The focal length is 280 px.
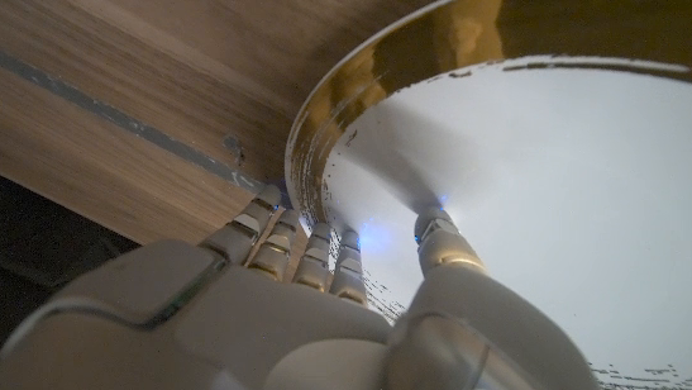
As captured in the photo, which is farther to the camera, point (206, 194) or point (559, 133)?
point (206, 194)

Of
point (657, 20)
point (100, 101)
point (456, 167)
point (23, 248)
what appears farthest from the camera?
point (23, 248)

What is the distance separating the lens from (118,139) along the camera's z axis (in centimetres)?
19.8

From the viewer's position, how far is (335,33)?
10.8 cm

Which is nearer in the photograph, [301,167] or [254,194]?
[301,167]

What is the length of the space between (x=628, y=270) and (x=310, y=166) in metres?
0.149

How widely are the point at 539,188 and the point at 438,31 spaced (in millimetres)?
73

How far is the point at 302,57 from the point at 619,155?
11.9cm

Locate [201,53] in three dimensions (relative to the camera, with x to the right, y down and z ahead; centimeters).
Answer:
(-6.7, -6.0, 13.0)

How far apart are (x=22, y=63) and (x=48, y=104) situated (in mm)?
28

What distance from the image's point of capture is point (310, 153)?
131 mm

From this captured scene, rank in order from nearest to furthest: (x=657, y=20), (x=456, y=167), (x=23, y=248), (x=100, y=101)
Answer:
(x=657, y=20), (x=456, y=167), (x=100, y=101), (x=23, y=248)

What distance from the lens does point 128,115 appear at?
6.97 inches

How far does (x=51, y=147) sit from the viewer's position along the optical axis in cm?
23.6

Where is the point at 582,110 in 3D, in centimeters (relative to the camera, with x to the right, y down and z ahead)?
(7.6, -2.5, 9.6)

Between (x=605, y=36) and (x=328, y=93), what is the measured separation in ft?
0.266

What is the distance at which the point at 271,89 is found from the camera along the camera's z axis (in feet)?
0.433

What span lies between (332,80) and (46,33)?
169 mm

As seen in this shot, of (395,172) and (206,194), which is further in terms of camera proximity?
(206,194)

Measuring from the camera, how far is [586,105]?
9.5 centimetres

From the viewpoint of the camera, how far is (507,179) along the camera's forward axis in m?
0.119

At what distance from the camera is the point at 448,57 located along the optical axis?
93 millimetres

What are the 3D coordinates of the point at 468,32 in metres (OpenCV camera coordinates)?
(0.035, -0.043, 0.087)
